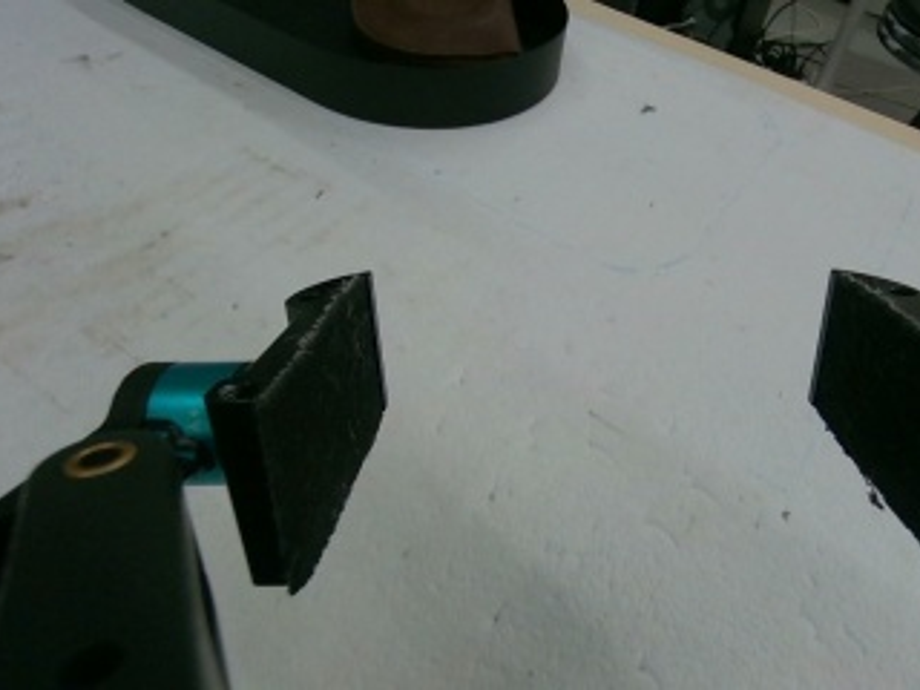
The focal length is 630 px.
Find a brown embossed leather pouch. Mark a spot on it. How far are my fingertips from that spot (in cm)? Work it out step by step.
Where the fingertips would meet: at (597, 380), depth ≈ 11.2 cm
Brown embossed leather pouch: at (452, 30), depth ≈ 30.3 cm
Ahead = object depth − fingertip depth = 30.3 − 11.2 = 19.1 cm
Right of the fingertips ≈ -5.5 cm
Down from the fingertips ≈ -15.9 cm
Straight-line distance = √(ahead² + right² + down²) = √(19.1² + (-5.5)² + (-15.9)²) = 25.5 cm
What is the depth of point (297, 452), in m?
0.081
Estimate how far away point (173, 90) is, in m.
0.293
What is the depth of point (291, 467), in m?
0.079
